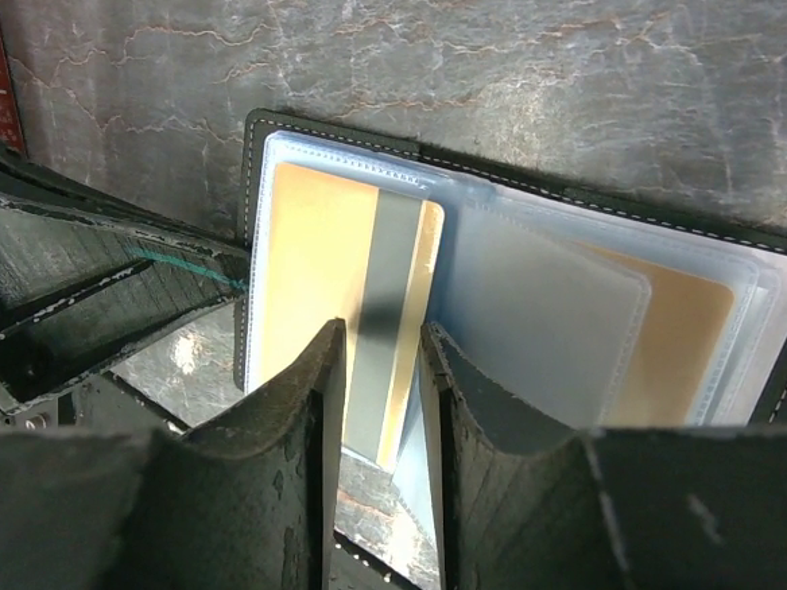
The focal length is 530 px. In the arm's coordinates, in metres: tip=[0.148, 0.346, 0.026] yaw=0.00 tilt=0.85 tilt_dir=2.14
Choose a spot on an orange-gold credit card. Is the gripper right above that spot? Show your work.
Orange-gold credit card: pixel (353, 249)
Spot straight below the gripper: (381, 333)
Offset right in the image ≈ -0.007 m
Offset up in the image ≈ 0.023 m
Image right, in the arm's axes = (cos(yaw), sin(yaw)) = (cos(0.00), sin(0.00)) = (1.000, 0.000)
Image up, in the arm's axes = (-sin(yaw), cos(yaw)) = (0.000, 1.000)
Move = offset right * image right + offset up * image up = -0.007 * (1.000, 0.000) + 0.023 * (0.000, 1.000) = (-0.007, 0.023) m
Goal = tip + move = (0.148, 0.346) + (-0.007, 0.023) = (0.141, 0.369) m
Length of the move = sqrt((-0.007)^2 + 0.023^2) = 0.024 m
Lined up (within 0.02 m)? 0.024 >= 0.02, so no
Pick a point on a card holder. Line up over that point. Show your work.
Card holder: pixel (763, 363)
Spot straight below the gripper: (381, 333)
Offset right in the image ≈ 0.091 m
Offset up in the image ≈ 0.003 m
Image right, in the arm's axes = (cos(yaw), sin(yaw)) = (cos(0.00), sin(0.00)) = (1.000, 0.000)
Image up, in the arm's axes = (-sin(yaw), cos(yaw)) = (0.000, 1.000)
Move = offset right * image right + offset up * image up = 0.091 * (1.000, 0.000) + 0.003 * (0.000, 1.000) = (0.091, 0.003) m
Goal = tip + move = (0.148, 0.346) + (0.091, 0.003) = (0.239, 0.349) m
Length of the move = sqrt(0.091^2 + 0.003^2) = 0.091 m
Lined up already (within 0.02 m)? 0.091 >= 0.02, so no
